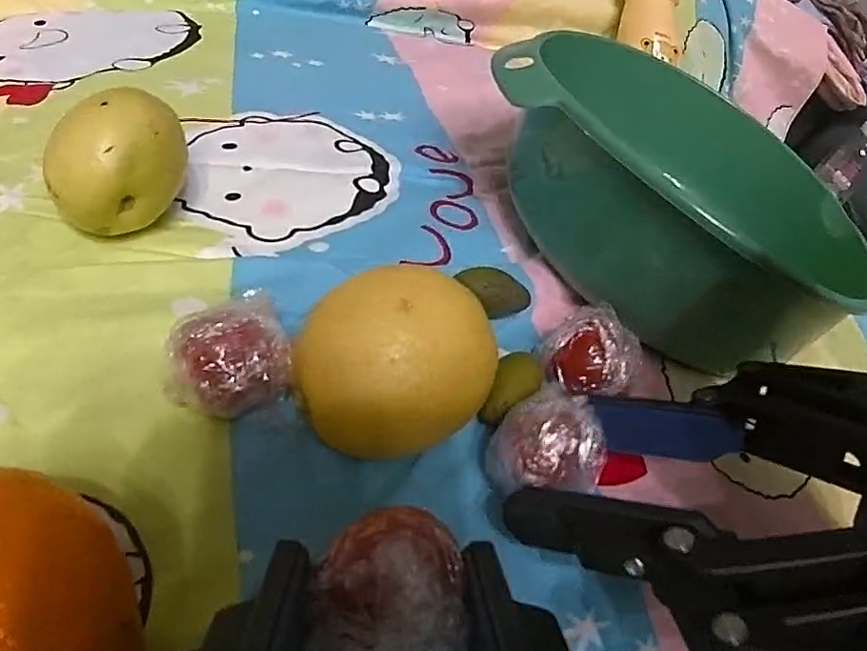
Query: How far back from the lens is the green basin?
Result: 17.4 cm
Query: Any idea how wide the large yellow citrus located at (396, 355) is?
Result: 5.5 cm
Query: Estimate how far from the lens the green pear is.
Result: 16.5 cm
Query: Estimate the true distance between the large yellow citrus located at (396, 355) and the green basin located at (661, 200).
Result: 11.2 cm
